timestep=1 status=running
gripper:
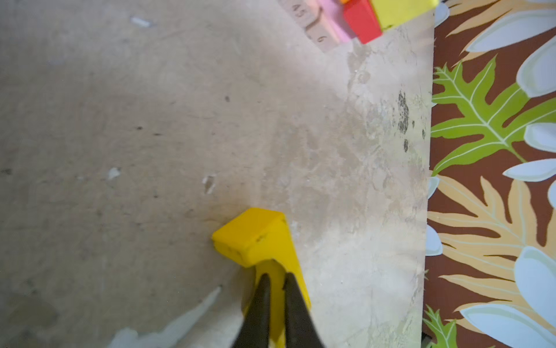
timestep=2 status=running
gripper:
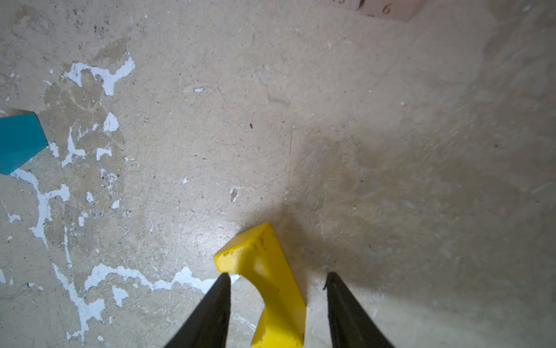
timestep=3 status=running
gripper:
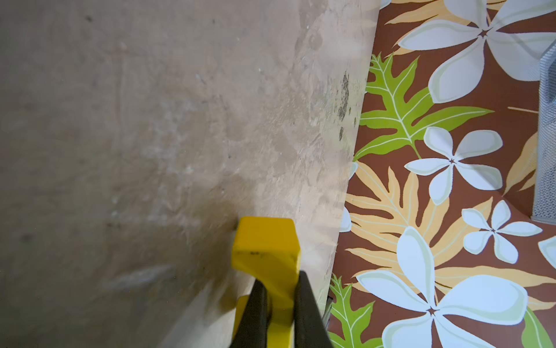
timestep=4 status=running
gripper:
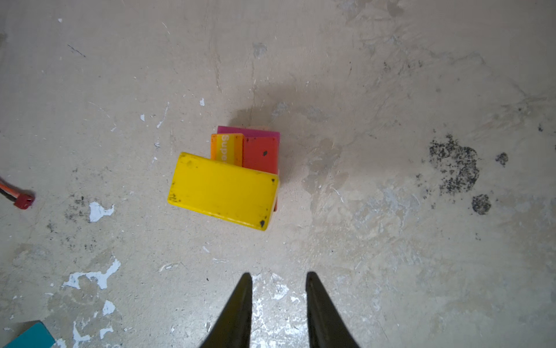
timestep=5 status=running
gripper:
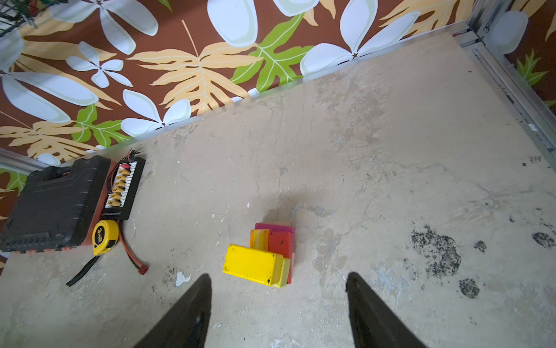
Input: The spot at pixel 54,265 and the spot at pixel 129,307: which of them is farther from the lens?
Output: The spot at pixel 54,265 lies farther out.
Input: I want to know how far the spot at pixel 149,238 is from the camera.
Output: I'd estimate 391 mm.
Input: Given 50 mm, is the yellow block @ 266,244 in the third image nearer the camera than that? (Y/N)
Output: N.
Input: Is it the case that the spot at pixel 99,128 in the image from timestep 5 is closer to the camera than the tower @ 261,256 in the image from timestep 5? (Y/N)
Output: N.
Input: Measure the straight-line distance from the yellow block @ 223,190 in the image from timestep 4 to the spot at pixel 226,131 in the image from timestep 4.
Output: I'd say 92 mm.
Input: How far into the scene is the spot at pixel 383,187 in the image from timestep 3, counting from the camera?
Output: Depth: 436 mm.
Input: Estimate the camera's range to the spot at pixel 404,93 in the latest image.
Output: 337 mm, roughly.
